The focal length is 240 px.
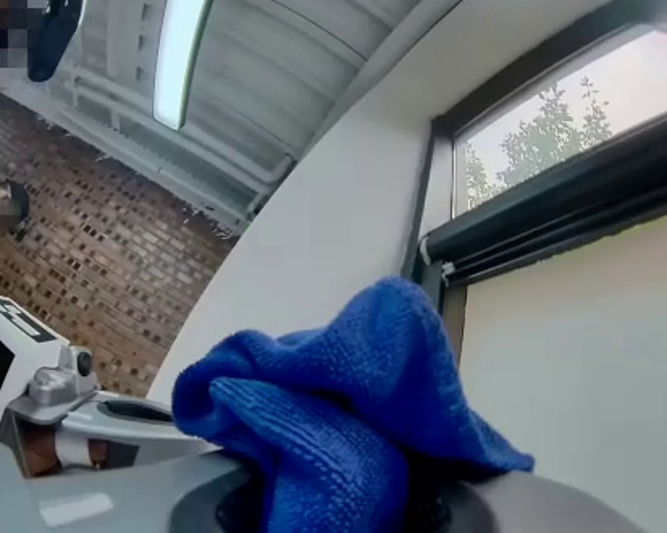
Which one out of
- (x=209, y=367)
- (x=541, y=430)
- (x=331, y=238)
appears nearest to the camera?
(x=209, y=367)

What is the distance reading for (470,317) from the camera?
391 millimetres

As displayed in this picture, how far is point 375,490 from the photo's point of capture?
0.176 ft

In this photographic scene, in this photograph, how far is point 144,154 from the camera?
1.573 metres

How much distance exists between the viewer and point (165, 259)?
4.935ft

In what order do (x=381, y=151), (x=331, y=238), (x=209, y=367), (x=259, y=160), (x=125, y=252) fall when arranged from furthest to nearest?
(x=259, y=160), (x=125, y=252), (x=381, y=151), (x=331, y=238), (x=209, y=367)

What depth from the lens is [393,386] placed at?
6.5 centimetres

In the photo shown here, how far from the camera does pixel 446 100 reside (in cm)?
89.2

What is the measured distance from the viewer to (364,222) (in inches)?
20.05

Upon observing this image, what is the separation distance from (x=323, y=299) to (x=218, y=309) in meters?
0.159

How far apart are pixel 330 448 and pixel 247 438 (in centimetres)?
3.1

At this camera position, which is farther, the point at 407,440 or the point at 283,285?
the point at 283,285

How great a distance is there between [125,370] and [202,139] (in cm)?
149.5

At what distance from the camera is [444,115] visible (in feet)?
3.073

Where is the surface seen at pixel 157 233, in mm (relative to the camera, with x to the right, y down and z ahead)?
(-1218, -273, 1533)

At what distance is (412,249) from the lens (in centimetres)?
51.2

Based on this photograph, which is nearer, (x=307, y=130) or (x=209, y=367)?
(x=209, y=367)

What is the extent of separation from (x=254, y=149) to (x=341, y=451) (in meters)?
1.992

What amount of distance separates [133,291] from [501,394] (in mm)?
1846

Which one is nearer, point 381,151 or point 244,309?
point 244,309

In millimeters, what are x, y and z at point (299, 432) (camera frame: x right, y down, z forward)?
(-10, 46, 58)

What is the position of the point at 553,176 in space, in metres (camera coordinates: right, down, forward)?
(0.333, -0.155, 0.301)

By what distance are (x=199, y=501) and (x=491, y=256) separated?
1.516ft
